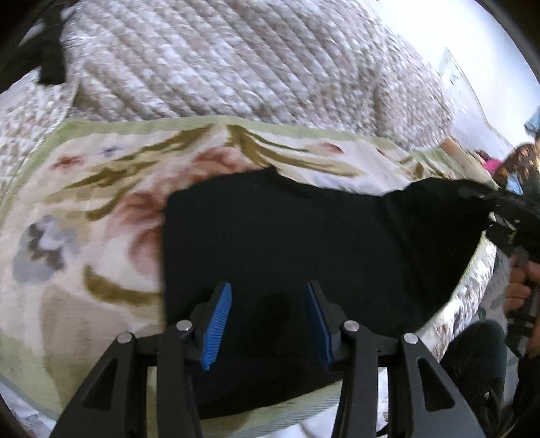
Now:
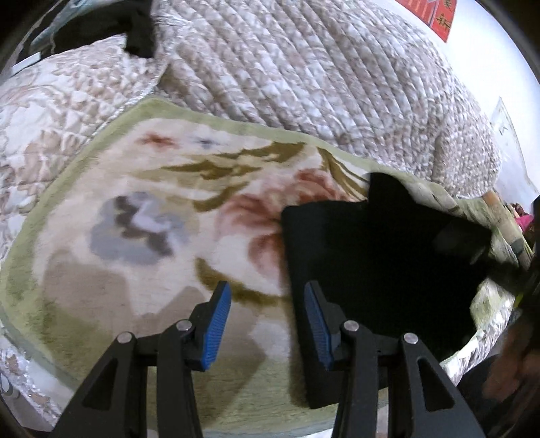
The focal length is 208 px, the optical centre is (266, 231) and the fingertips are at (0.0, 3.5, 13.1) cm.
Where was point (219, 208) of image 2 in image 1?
[111, 212]
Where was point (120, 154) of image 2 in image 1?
[35, 184]
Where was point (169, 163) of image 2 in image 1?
[72, 181]
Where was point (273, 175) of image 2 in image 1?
[169, 164]
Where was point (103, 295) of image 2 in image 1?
[22, 313]
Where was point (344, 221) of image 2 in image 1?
[233, 192]
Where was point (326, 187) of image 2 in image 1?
[225, 162]
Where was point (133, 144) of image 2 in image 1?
[46, 171]
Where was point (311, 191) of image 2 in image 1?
[204, 171]
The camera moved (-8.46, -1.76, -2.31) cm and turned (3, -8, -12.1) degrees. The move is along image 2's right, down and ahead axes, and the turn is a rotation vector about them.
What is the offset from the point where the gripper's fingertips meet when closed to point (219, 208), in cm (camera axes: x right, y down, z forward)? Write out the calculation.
In image 1: (111, 212)
Lens distortion: too large to triangulate
Estimated depth ≈ 22.2 cm
Right of the camera ≈ -5.2 cm
Down from the camera ≈ -2.4 cm
From the fingertips = (right, down, depth) − fingertips = (-5.2, -2.4, 22.2) − (0.0, 3.5, 13.1) = (-5.2, -5.9, 9.1) cm
Between the fingers? no
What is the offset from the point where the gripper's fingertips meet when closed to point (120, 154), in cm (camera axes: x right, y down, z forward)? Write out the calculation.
In image 1: (35, 184)
Lens distortion: too large to triangulate
Estimated depth ≈ 20.6 cm
Right of the camera ≈ -19.0 cm
Down from the camera ≈ -10.0 cm
From the fingertips = (right, down, depth) − fingertips = (-19.0, -10.0, 20.6) − (0.0, 3.5, 13.1) = (-19.0, -13.5, 7.5) cm
Between the fingers? no
